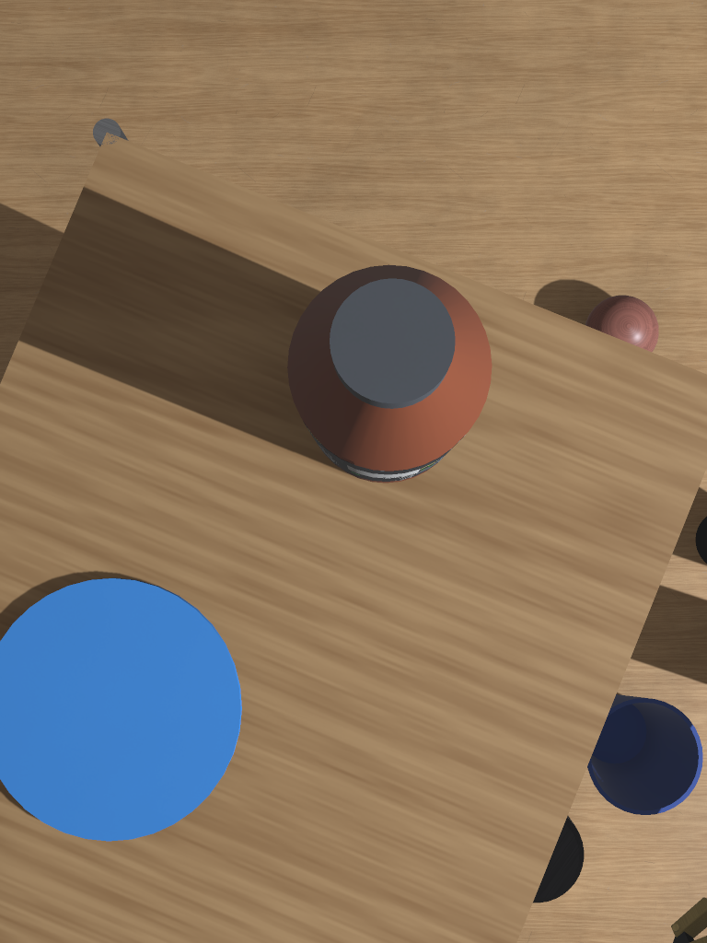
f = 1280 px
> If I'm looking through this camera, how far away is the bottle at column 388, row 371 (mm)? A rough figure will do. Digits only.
305
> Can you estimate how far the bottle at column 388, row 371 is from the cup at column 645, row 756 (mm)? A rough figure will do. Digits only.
740
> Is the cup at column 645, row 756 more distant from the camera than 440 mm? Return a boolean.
true
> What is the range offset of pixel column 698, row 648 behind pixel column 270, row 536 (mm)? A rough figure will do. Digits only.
534
